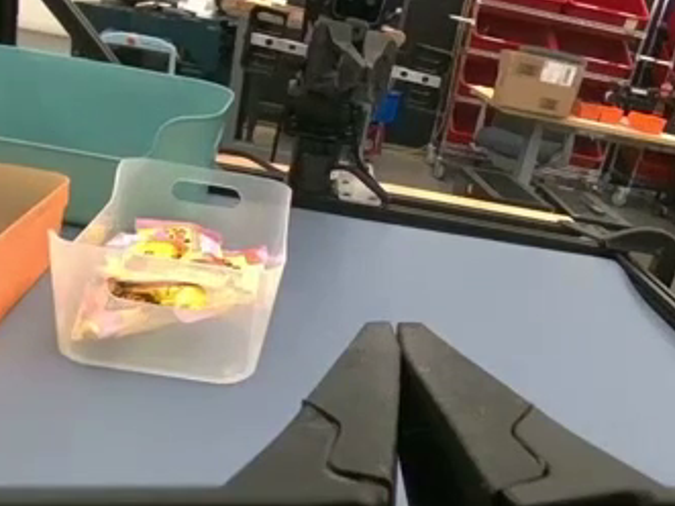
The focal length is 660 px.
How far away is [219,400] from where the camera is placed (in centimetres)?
39.5

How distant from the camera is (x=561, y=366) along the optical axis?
1.693ft

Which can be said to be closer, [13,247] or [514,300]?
[13,247]

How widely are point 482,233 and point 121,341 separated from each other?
475 mm

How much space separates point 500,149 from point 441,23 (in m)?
1.15

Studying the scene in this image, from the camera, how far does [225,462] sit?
0.35 meters

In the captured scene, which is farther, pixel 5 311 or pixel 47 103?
pixel 47 103

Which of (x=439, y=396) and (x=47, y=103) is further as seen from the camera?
(x=47, y=103)

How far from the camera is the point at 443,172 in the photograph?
3585 millimetres

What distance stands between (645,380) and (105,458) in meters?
0.41

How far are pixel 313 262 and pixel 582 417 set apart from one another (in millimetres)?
265

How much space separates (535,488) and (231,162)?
77.8 cm

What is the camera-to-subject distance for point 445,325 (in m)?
0.54

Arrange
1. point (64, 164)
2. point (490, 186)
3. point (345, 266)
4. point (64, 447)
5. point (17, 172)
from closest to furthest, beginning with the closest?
1. point (64, 447)
2. point (17, 172)
3. point (64, 164)
4. point (345, 266)
5. point (490, 186)

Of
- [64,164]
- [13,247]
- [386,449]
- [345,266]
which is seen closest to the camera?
[386,449]

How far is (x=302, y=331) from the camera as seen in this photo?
1.609 feet

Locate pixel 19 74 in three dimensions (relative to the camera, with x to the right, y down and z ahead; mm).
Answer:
(-331, -186, 679)

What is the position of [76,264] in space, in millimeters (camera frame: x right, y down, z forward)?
(-148, 6, 374)

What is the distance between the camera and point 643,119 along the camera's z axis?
119.43 inches

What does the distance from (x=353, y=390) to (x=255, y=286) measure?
0.30 metres

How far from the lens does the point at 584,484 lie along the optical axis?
5.9 cm

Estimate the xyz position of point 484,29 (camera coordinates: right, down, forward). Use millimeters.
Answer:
(938, -1427, 4172)

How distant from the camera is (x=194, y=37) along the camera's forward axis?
259.7 centimetres
